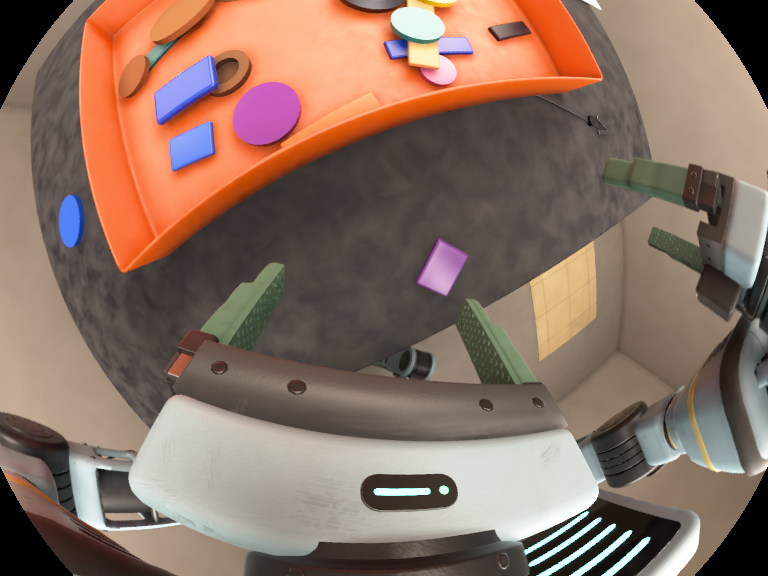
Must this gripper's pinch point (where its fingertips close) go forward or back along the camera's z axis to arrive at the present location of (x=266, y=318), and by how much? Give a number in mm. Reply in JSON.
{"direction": "back", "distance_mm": 33}

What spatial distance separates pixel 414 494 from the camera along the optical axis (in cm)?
3.6

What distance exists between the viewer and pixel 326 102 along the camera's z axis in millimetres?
230

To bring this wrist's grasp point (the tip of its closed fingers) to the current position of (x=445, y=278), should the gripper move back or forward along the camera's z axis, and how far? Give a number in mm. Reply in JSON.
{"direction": "forward", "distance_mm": 160}

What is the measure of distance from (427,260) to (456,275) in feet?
0.144

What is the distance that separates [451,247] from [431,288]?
0.056 meters

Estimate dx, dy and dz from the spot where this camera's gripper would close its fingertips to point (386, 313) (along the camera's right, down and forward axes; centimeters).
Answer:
(0.8, 2.8, 17.2)

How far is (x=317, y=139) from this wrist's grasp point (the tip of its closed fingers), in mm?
140

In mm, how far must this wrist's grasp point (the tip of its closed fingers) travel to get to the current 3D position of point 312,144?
144

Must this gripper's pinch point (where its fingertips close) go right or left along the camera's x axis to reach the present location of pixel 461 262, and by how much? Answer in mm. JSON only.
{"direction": "right", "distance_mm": 102}

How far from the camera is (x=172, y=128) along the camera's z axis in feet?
0.648

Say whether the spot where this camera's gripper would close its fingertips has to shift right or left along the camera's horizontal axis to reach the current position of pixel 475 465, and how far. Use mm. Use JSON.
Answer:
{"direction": "right", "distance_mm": 25}

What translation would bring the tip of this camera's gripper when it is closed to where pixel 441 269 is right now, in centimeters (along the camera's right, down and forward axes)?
(7.6, -2.8, 15.5)

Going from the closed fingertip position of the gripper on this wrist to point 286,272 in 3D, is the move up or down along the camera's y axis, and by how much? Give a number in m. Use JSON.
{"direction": "up", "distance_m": 0.023}

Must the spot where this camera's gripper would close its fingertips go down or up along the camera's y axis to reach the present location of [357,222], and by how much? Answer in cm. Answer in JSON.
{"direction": "up", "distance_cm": 8.0}

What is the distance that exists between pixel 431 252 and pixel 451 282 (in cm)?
4.8

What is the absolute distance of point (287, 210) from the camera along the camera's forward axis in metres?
0.266

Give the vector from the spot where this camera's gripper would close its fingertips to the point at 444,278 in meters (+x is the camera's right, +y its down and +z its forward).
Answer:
(0.081, -0.017, 0.159)

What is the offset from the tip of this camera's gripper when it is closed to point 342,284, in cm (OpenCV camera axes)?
(-4.5, -0.9, 15.1)

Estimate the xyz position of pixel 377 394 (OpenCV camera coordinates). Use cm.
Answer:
(-0.2, 2.6, 5.9)
